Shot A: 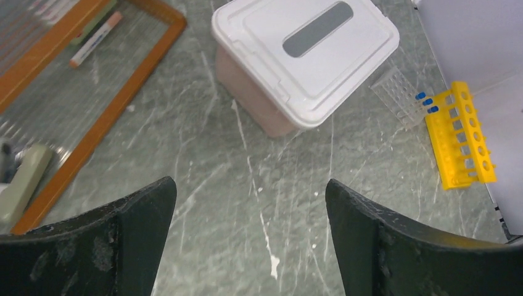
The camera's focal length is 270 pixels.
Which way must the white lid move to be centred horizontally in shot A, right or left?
Left
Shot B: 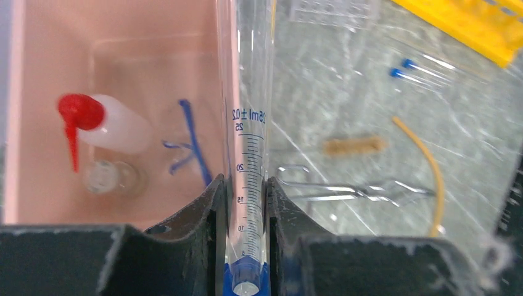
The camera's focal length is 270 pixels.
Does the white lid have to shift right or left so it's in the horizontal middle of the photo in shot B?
Right
